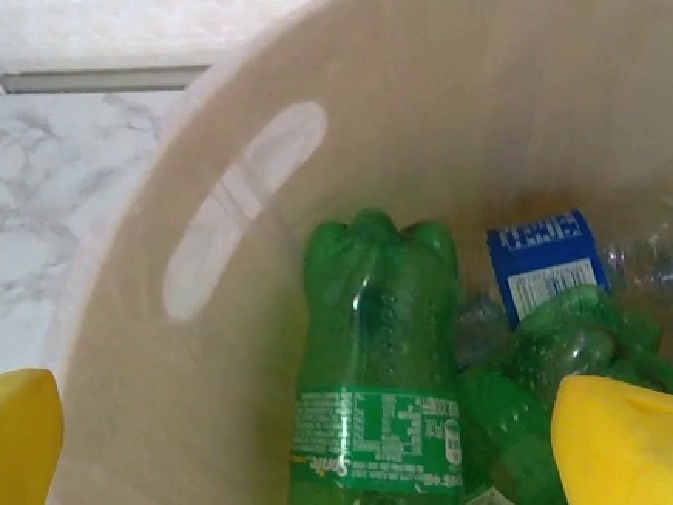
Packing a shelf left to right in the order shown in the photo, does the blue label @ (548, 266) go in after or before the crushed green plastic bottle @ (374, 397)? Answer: after
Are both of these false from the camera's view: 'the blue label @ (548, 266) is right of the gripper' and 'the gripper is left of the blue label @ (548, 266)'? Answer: no
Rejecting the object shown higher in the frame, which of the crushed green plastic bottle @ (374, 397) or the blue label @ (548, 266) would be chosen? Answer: the crushed green plastic bottle
